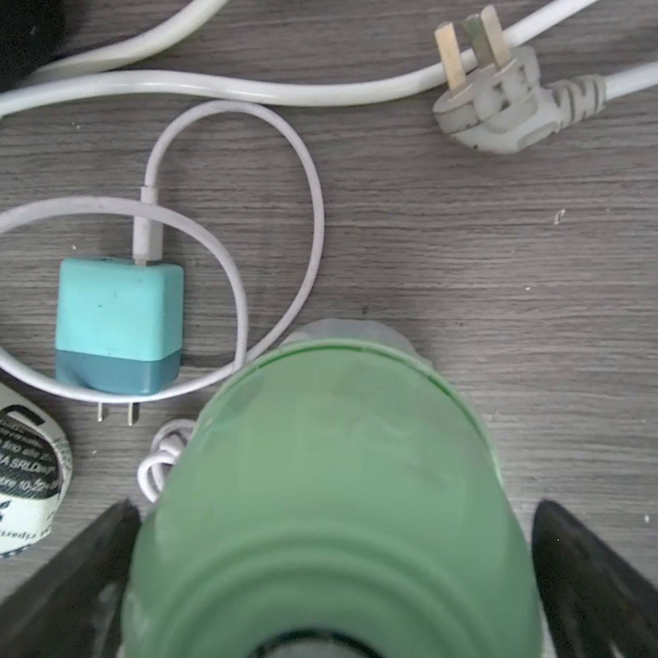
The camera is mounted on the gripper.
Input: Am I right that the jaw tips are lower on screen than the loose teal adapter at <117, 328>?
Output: Yes.
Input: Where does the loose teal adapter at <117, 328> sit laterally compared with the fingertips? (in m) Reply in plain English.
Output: With respect to the gripper tips, the lateral displacement of the loose teal adapter at <117, 328> is 0.074 m left.
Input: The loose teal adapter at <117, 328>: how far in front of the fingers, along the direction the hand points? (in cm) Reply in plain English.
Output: Along the tool axis, the loose teal adapter at <117, 328> sits beyond the tool tip by 6.6 cm.
